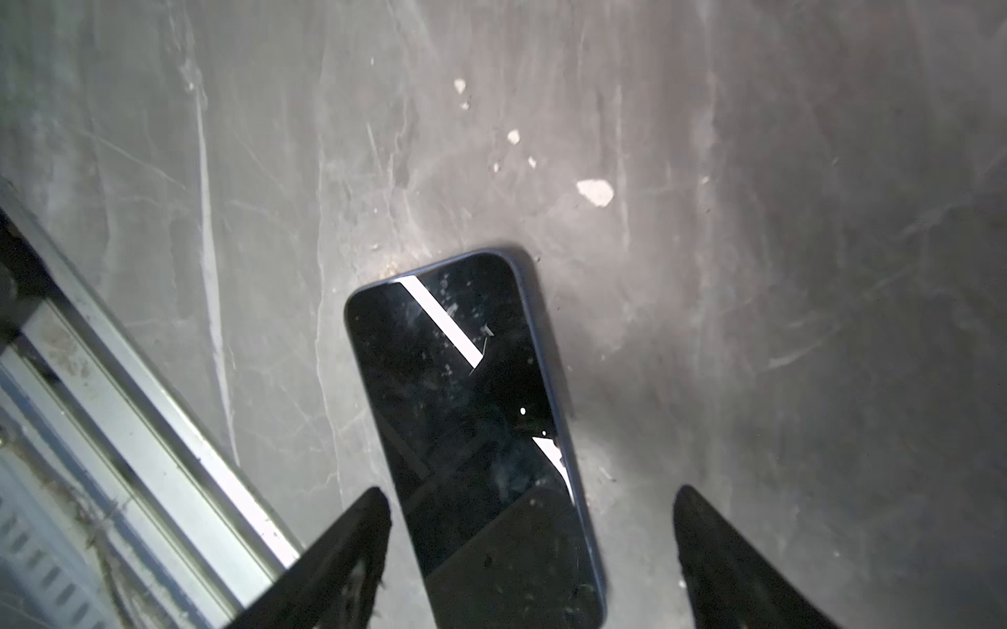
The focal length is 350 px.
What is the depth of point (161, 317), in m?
0.16
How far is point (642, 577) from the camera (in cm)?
14.0
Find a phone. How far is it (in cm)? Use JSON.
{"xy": [449, 348], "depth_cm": 13.3}
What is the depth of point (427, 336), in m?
0.13
